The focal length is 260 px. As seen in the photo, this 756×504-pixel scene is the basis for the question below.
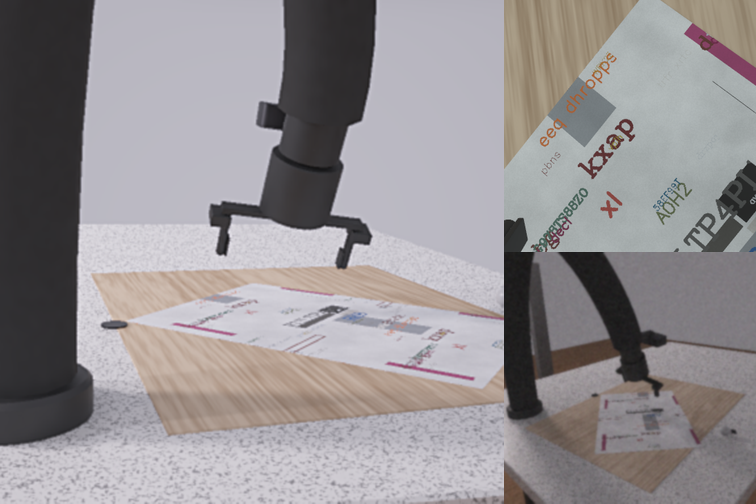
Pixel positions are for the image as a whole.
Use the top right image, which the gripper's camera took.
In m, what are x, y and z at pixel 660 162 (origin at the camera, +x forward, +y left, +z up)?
(0.158, -0.019, -0.022)

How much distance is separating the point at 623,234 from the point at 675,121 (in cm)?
7.5

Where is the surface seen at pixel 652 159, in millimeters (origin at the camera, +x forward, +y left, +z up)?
(159, -14, -20)

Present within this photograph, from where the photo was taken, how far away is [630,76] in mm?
166

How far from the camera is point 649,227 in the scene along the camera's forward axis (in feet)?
0.51

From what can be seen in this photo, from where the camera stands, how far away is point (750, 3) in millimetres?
156

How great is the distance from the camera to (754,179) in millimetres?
148

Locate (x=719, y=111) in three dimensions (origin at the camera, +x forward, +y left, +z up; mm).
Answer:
(154, -54, 9)

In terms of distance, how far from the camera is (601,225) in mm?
162

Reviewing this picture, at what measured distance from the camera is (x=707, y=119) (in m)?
0.15

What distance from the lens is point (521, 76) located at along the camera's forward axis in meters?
0.18

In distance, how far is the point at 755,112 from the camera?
0.15 m

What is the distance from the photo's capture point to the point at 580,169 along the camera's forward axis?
0.17 metres
